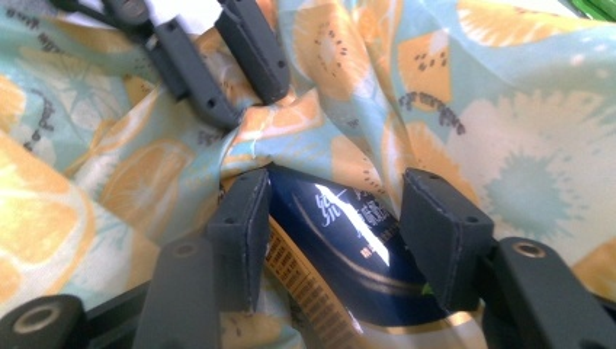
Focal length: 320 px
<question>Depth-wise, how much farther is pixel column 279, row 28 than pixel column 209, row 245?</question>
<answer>7.7 centimetres</answer>
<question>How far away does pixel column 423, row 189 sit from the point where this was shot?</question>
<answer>8.4 centimetres</answer>
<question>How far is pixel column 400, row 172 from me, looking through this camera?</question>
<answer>9.8 centimetres</answer>
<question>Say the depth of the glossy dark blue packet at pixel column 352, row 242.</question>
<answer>11.7 centimetres</answer>
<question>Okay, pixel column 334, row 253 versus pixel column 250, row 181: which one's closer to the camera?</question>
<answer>Pixel column 250, row 181</answer>
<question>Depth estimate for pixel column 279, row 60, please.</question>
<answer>12.4 centimetres</answer>
